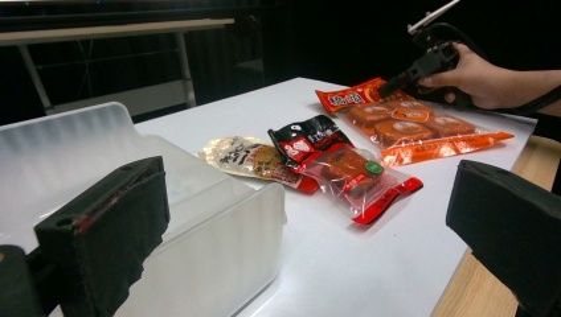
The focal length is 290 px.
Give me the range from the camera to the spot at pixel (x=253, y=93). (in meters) about 0.650 meters
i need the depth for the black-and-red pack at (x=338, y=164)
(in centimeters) about 29.7 centimeters
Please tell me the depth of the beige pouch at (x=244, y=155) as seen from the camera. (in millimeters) about 349 millimeters
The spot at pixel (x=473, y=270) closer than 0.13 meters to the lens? no
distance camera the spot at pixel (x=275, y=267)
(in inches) about 7.6 inches
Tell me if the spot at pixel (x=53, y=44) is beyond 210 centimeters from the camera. no
